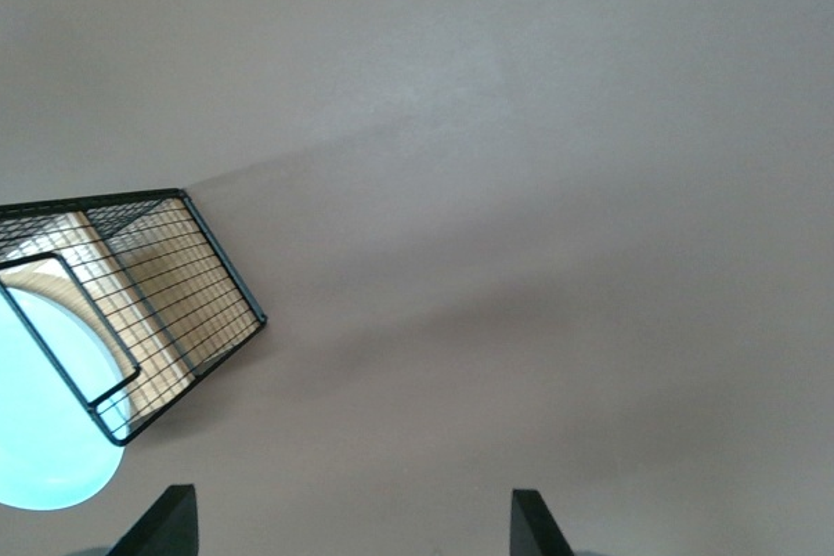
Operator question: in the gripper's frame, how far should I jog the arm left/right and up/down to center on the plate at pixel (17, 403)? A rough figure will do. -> left by 286 mm, down by 46 mm
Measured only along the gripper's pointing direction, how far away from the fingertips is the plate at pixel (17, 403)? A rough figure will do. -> roughly 256 mm
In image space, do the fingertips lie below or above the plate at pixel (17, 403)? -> below
